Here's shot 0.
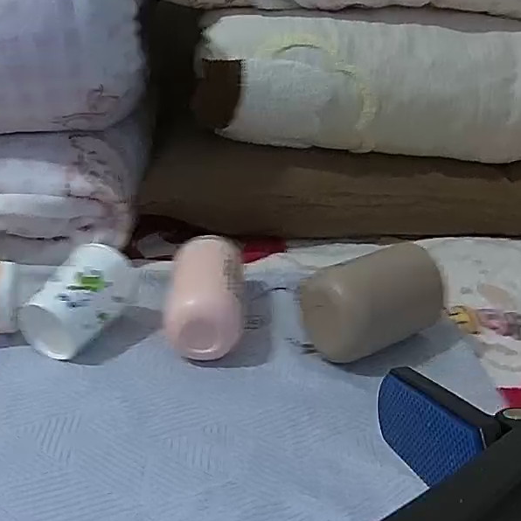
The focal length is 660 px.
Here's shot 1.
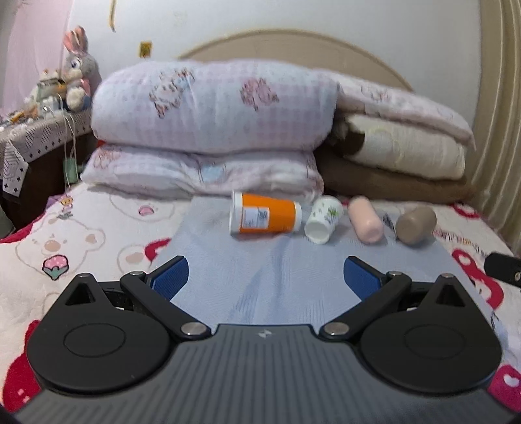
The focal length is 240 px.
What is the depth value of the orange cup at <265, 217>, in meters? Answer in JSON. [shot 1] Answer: {"estimate_m": 0.454}
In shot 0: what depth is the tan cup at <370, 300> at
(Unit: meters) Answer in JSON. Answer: {"estimate_m": 0.466}
